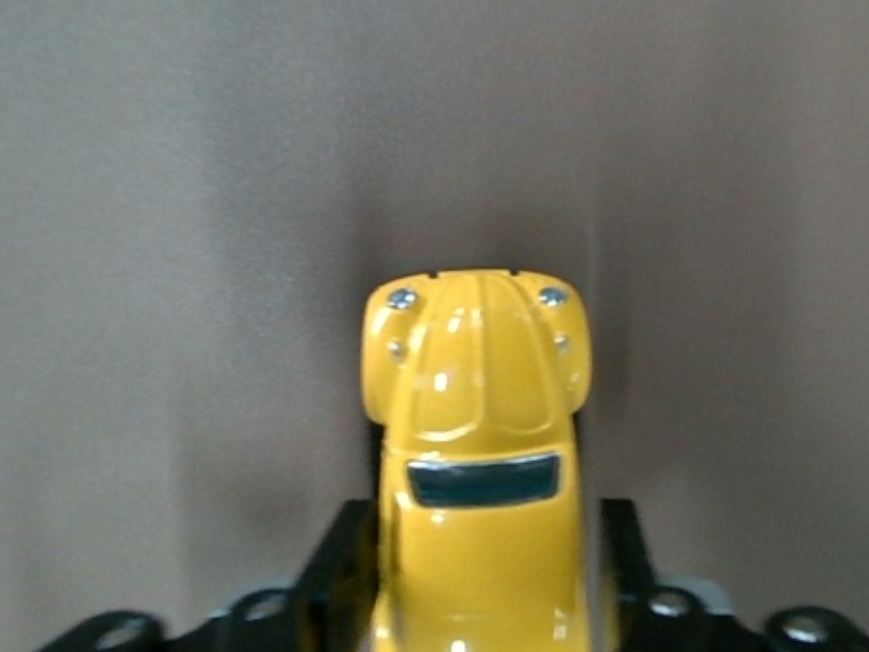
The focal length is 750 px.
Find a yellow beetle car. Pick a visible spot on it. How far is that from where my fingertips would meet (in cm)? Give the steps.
Where the fingertips would meet: at (489, 537), depth: about 16.4 cm
Yellow beetle car: at (477, 356), depth: about 14.0 cm
Ahead = object depth - fingertip depth = 14.0 - 16.4 = -2.4 cm
Right of the fingertips: about -0.1 cm
Down from the fingertips: about -4.3 cm
Distance = sqrt(ahead^2 + right^2 + down^2) = sqrt((-2.4)^2 + (-0.1)^2 + (-4.3)^2) = 4.9 cm
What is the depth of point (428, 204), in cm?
16.2
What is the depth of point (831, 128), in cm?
17.5
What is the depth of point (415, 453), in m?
0.138
